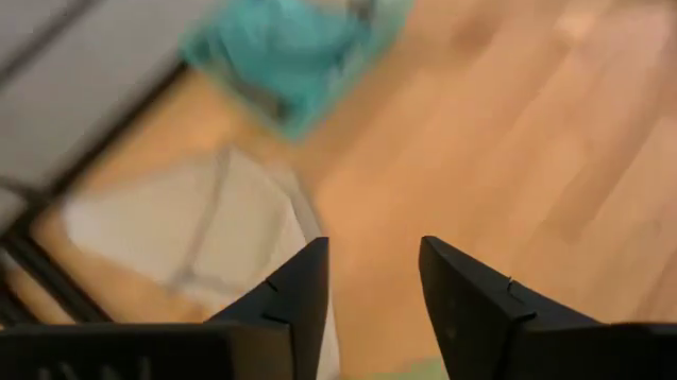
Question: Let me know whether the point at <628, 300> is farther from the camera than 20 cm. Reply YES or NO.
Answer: YES

